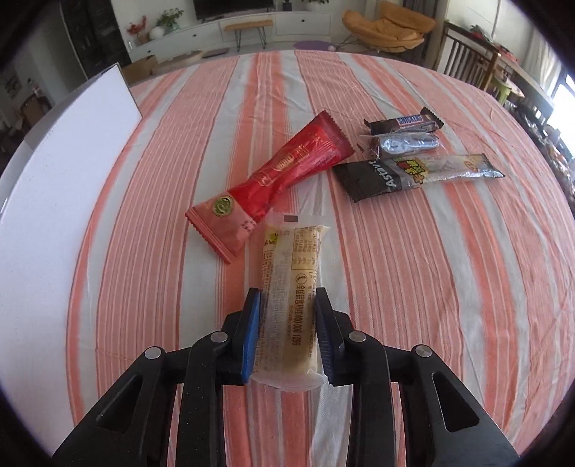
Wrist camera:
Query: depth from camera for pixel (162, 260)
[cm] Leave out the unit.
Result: 14.3
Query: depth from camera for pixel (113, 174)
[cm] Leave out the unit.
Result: 19.1
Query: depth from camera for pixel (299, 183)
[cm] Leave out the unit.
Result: 16.7
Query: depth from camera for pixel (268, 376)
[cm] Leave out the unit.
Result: 9.5
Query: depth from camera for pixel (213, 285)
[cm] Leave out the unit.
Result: 13.4
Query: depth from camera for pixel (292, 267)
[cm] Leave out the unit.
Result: 12.0
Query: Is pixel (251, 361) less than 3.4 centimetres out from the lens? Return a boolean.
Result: False
